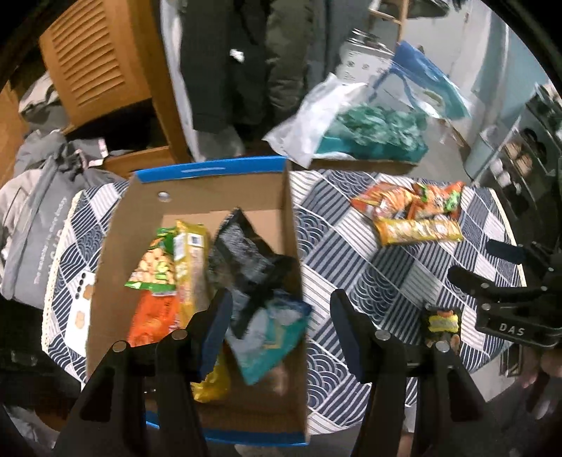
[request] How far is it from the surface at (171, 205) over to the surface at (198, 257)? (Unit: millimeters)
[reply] That's roughly 143 millimeters.
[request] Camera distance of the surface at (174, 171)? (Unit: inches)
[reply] Roughly 10.1 inches.
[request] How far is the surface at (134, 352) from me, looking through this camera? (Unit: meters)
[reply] The depth is 0.062 meters.
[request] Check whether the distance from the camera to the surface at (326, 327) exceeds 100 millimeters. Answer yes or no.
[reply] yes
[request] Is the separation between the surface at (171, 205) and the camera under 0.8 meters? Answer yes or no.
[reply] yes
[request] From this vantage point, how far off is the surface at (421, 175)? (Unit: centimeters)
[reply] It's about 92.4 centimeters away.
